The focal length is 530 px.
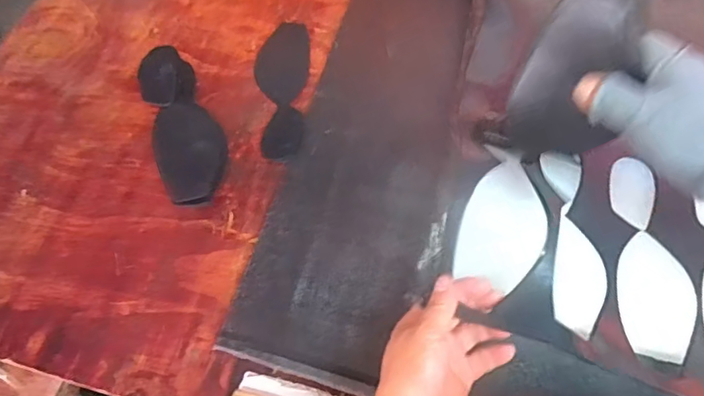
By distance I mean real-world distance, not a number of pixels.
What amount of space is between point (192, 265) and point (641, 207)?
0.40 metres

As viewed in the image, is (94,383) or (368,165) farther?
(368,165)

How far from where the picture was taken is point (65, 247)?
1.643 feet

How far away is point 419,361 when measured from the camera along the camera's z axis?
13.76 inches

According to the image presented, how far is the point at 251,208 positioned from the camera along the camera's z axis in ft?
1.70

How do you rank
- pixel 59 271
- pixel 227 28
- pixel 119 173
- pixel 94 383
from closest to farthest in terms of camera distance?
pixel 94 383, pixel 59 271, pixel 119 173, pixel 227 28

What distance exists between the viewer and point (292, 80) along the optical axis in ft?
1.94

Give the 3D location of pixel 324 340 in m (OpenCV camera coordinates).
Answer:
(-0.023, 0.121, 0.447)

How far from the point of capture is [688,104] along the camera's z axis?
32.1cm

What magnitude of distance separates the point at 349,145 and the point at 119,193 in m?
0.24

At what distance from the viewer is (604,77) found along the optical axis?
1.145 ft

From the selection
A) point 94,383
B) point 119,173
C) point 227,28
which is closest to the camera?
point 94,383

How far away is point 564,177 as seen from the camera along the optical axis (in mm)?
465

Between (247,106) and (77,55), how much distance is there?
8.71 inches

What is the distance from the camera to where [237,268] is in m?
0.49

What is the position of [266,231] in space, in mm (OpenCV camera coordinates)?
(-81, 32, 502)

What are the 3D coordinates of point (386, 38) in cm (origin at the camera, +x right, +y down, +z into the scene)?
(4.0, -18.6, 61.4)

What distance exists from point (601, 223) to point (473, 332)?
152mm

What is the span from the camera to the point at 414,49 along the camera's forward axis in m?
0.60

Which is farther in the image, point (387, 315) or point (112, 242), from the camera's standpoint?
point (112, 242)

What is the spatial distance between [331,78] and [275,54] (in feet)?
0.24

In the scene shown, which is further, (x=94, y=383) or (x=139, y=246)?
(x=139, y=246)

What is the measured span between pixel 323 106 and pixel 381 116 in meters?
0.07
